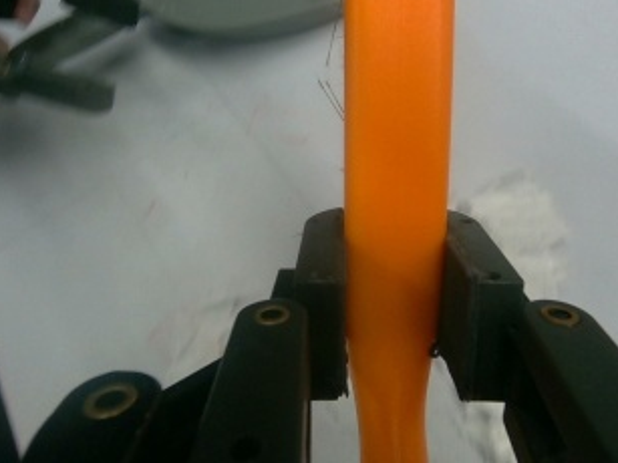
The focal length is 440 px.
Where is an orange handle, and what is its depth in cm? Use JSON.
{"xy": [399, 11], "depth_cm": 8.2}
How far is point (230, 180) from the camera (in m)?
0.280
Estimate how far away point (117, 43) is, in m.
0.340
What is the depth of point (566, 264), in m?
0.232
